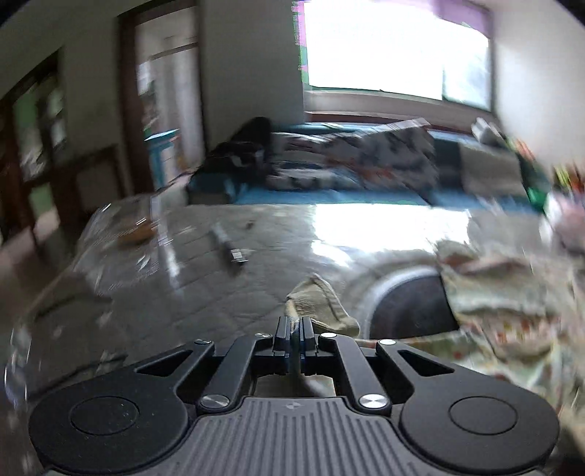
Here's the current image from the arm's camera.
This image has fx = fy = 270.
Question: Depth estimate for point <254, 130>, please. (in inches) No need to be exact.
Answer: That's 66 inches.

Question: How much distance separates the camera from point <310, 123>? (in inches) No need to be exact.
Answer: The camera is 72 inches from point <310, 123>.

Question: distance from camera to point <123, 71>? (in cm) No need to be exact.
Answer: That's 159 centimeters.

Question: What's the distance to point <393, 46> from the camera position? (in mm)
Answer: Somewhere near 1965 millimeters.

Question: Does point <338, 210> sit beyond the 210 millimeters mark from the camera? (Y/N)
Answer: Y

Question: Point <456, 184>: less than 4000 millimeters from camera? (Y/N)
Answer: Y

